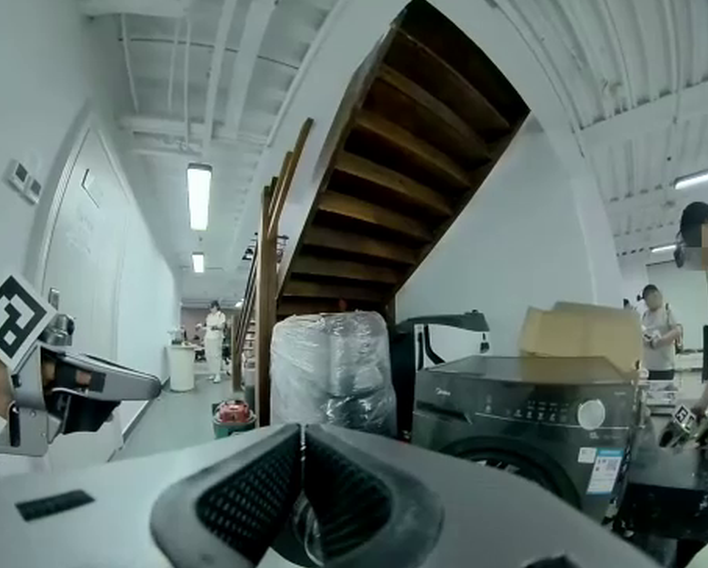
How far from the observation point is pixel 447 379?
0.643 m

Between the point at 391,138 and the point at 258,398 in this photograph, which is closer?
the point at 391,138

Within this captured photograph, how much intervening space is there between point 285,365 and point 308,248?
3.031 feet

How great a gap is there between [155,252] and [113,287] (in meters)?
1.408

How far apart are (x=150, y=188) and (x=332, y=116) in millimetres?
2028

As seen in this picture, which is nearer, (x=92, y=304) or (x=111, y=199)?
(x=92, y=304)

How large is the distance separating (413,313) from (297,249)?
1284mm

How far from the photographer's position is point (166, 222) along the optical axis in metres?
2.547

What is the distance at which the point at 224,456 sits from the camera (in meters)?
0.062

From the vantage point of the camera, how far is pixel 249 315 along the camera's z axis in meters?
2.479

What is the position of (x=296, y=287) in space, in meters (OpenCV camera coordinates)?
(-0.489, 0.024, 1.967)

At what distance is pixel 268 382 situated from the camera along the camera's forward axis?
5.422 ft

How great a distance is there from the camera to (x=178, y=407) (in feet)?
6.922

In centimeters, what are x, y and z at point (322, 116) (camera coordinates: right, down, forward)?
(-16.4, -109.7, 138.3)

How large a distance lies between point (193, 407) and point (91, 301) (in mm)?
1953

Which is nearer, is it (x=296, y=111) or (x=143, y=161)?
(x=296, y=111)

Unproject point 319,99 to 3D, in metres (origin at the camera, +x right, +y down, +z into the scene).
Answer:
(-0.163, -1.119, 1.242)

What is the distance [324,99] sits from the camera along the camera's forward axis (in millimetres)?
1246

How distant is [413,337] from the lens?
5.335 feet

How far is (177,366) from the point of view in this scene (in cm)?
290.5

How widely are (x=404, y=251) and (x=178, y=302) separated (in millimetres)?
3837

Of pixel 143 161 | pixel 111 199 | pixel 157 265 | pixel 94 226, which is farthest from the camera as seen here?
pixel 157 265

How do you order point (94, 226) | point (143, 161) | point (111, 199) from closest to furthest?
point (94, 226) < point (111, 199) < point (143, 161)
